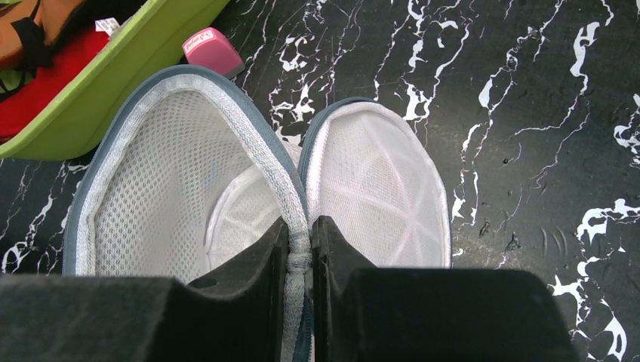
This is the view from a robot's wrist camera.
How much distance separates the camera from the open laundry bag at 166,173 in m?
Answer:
0.207 m
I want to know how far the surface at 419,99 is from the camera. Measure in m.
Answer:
0.285 m
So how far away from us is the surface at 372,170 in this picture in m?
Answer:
0.178 m
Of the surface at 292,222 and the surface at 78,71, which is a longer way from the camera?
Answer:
the surface at 78,71
